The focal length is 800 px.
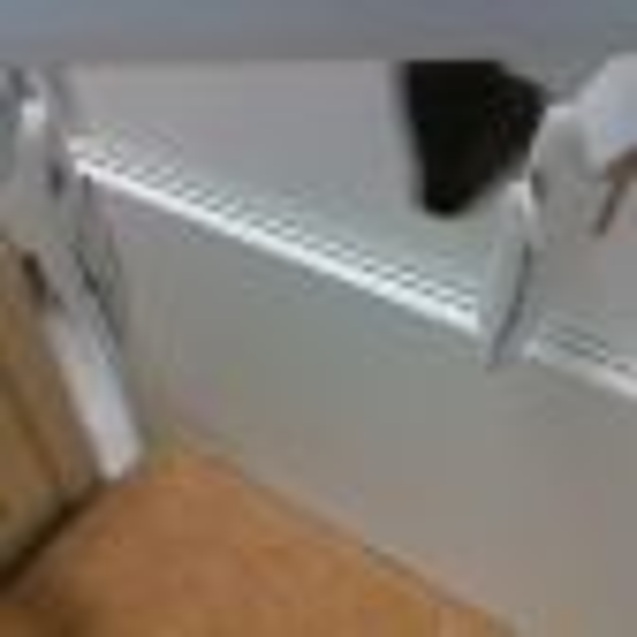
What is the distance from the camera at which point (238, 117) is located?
1.347ft

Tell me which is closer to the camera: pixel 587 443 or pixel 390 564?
pixel 587 443

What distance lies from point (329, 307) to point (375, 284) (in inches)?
1.25

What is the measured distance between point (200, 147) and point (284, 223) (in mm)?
62

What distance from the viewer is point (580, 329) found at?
0.371 meters

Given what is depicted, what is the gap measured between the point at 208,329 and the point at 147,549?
0.579 feet

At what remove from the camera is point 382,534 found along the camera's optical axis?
1.763 feet

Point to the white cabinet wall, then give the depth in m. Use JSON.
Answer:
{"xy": [345, 382], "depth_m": 0.454}

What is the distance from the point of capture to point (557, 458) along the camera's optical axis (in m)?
0.394

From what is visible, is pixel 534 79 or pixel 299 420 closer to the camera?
pixel 534 79

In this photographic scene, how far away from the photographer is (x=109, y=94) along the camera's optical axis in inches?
17.87

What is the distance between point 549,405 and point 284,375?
17.0 centimetres

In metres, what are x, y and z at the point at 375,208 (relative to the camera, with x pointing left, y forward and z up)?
(-0.025, 0.398, 0.056)

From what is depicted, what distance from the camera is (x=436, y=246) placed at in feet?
1.282

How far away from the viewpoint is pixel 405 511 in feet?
1.651

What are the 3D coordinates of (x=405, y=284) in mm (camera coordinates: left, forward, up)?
(-40, 402, 18)

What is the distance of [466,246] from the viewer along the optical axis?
1.248ft

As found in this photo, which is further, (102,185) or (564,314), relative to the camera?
(102,185)
